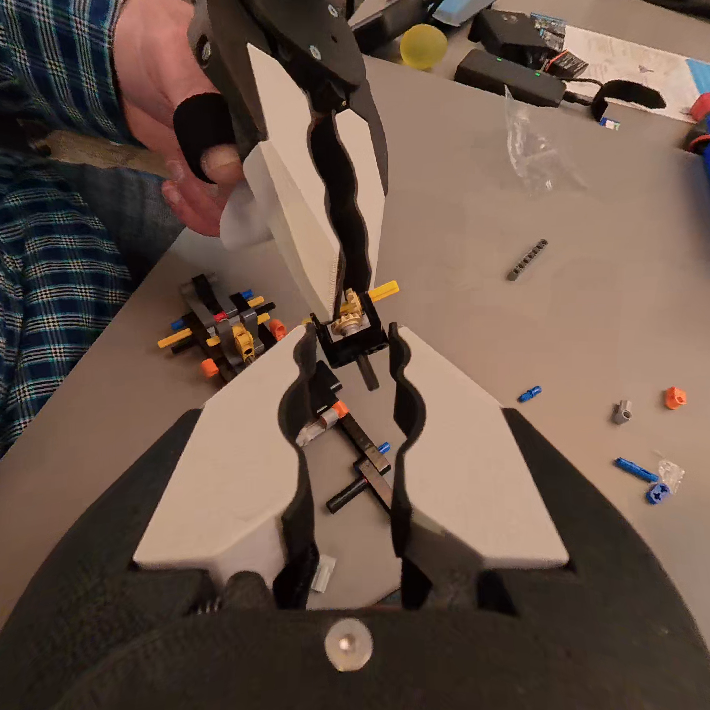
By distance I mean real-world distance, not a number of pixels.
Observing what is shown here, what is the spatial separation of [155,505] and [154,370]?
19.3 cm

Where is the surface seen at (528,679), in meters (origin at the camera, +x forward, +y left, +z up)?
(0.045, -0.020, -0.038)

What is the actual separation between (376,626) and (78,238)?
1.050 feet

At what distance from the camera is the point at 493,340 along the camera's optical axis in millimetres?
289

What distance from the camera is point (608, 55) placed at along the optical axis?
0.616 meters

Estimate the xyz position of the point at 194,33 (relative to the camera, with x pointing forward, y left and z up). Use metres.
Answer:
(0.144, 0.056, 0.112)

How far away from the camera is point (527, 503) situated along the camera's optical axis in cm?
7.1

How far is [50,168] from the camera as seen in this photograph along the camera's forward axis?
0.297 m

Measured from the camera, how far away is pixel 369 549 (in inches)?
8.11

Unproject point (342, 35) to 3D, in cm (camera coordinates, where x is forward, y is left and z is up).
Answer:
(19.3, 0.6, 15.0)

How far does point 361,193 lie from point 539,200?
280mm

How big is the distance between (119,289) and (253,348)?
12.3 centimetres

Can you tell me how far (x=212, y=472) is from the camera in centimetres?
7.6

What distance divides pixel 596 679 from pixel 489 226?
1.161ft

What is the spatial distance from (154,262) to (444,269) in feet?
0.742

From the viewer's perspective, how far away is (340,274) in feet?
0.483

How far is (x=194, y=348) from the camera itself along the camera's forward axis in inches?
9.97

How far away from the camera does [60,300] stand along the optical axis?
0.832 feet
